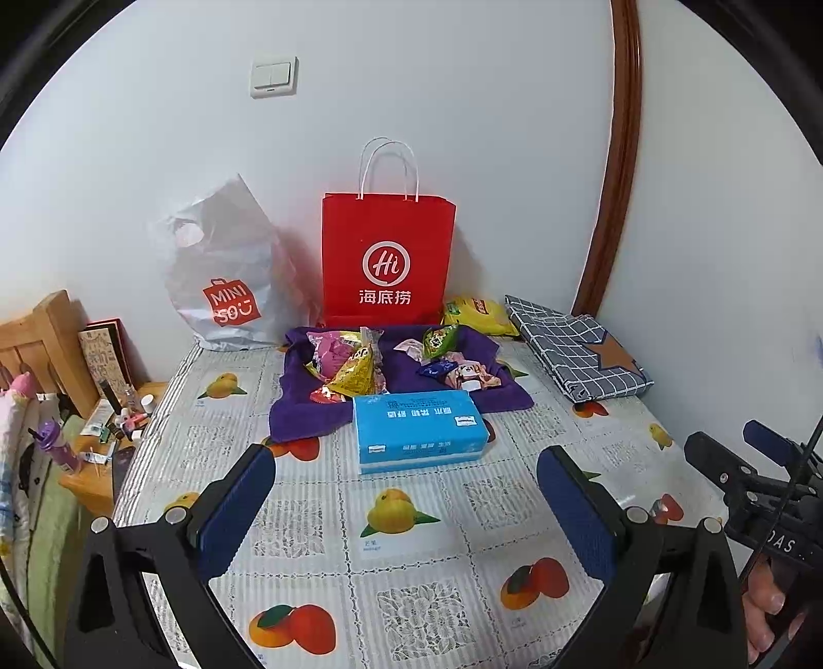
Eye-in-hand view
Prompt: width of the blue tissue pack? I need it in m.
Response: about 0.092 m

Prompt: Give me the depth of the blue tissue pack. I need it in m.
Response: about 0.351 m

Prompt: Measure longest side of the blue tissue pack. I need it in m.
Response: about 0.151 m

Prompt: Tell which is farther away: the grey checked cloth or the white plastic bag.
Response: the grey checked cloth

